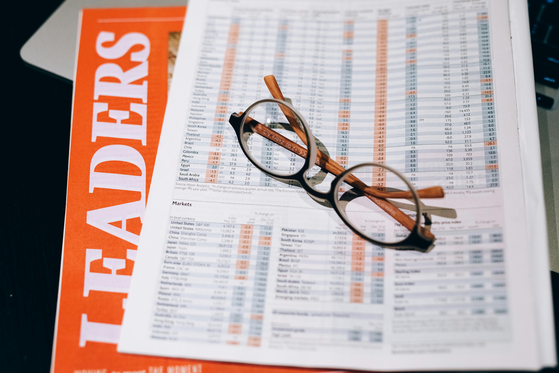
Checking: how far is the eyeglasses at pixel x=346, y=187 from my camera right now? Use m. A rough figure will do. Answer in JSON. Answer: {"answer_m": 0.30}
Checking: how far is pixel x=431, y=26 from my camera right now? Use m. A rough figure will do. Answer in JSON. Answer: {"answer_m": 0.33}
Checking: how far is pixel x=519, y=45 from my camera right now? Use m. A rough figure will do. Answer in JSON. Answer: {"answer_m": 0.31}
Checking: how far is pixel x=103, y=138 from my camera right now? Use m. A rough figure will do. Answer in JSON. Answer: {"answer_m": 0.32}
